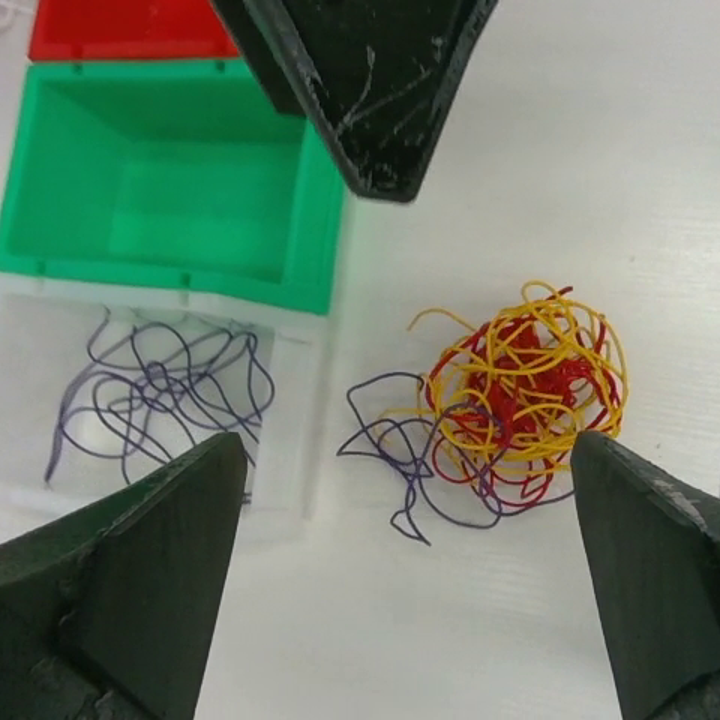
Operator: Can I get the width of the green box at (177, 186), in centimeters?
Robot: 12.0 cm
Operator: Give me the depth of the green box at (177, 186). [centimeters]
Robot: 41.8 cm
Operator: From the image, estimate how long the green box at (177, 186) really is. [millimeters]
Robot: 184 mm
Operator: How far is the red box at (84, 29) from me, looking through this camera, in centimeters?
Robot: 35.5 cm
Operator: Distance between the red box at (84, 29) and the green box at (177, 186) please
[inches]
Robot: 3.9 in
